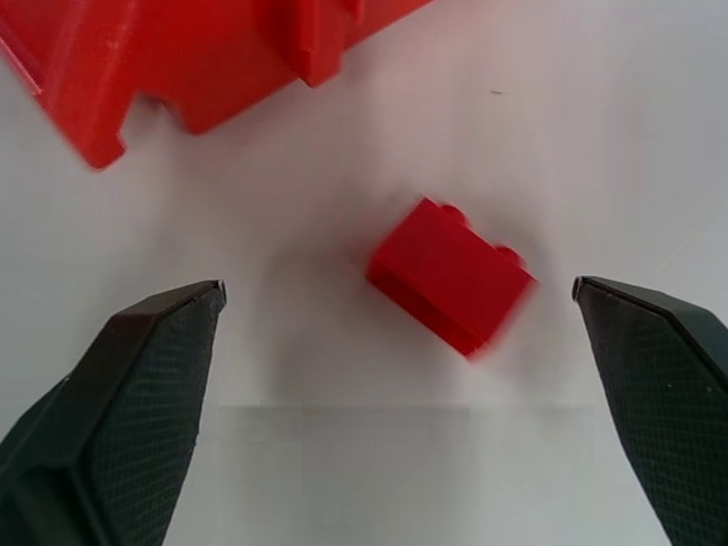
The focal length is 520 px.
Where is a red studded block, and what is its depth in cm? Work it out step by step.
Location: (459, 282)
Opposite edges: (394, 230), (508, 318)
Size in pixels = √((508 − 394)² + (318 − 230)²) = 144 px
True size ≈ 2.9 cm
Distance = focal length × true size / size in pixels = 520 × 2.9 / 144 = 10.5 cm
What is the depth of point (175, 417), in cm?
7.7
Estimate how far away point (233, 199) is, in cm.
12.2
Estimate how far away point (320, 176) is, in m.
0.126
